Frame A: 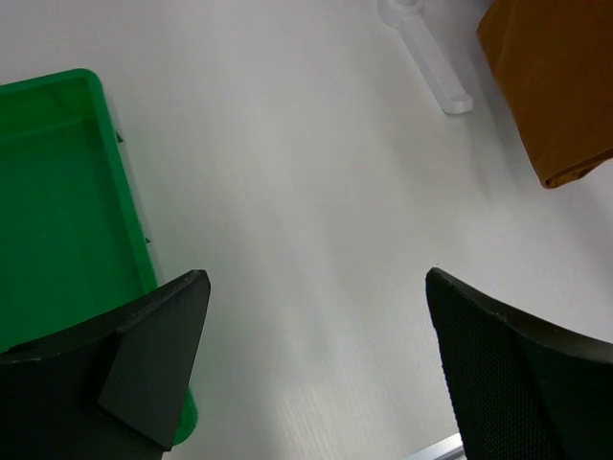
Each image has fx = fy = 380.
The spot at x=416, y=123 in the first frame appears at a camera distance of 0.48 m.
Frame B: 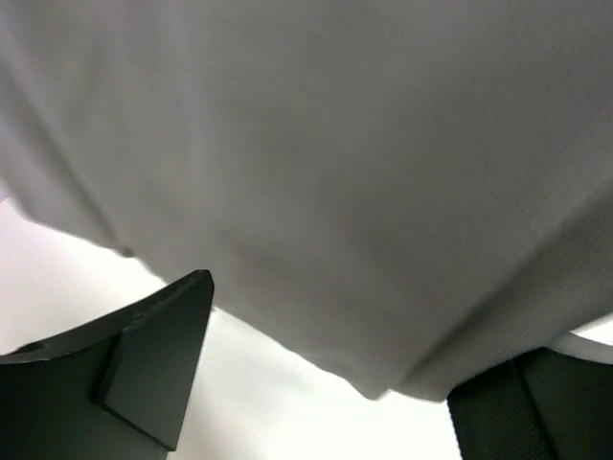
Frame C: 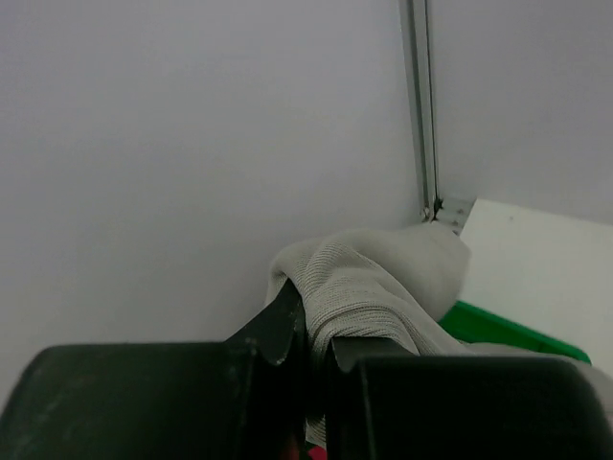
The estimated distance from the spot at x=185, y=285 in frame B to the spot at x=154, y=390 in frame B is 0.04 m.
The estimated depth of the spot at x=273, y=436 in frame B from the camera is 0.35 m.
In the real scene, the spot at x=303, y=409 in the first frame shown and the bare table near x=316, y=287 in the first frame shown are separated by 0.12 m, point to point.
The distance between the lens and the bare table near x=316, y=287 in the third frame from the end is 0.40 m.
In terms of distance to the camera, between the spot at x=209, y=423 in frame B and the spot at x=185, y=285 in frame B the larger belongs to the spot at x=209, y=423 in frame B.
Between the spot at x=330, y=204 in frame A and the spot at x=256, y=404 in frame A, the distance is 0.22 m.
